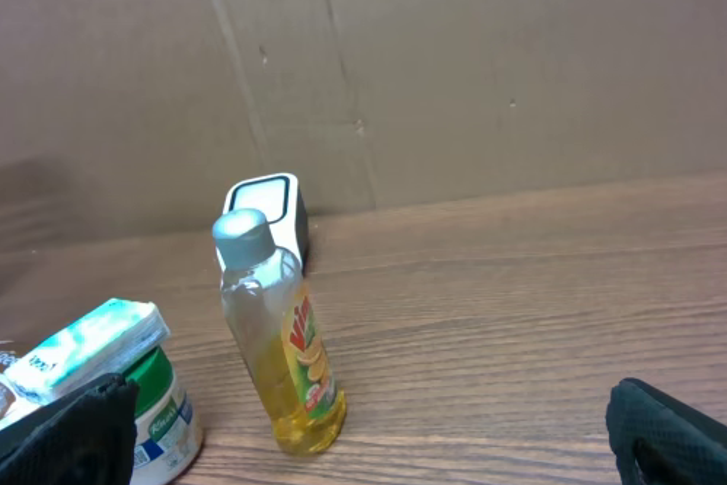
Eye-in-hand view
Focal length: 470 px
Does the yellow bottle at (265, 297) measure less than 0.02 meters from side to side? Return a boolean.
False
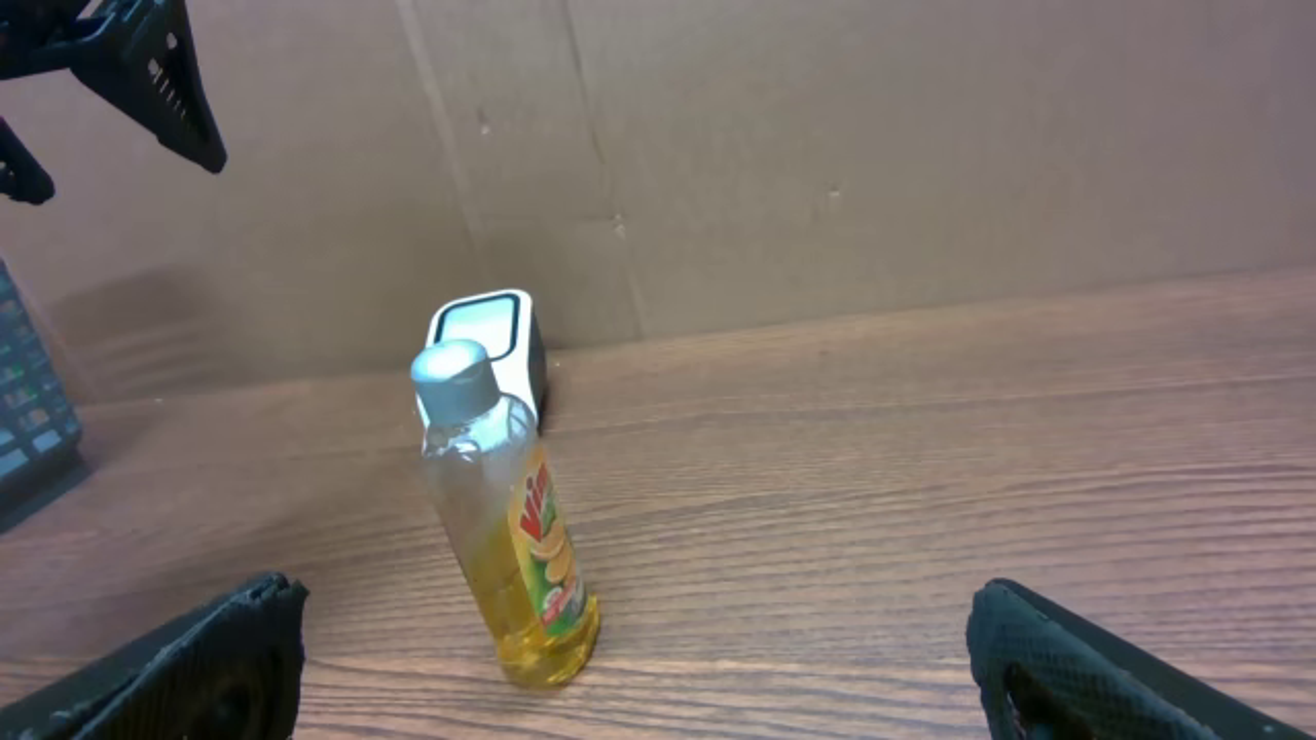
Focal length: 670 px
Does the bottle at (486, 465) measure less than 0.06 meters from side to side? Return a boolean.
True
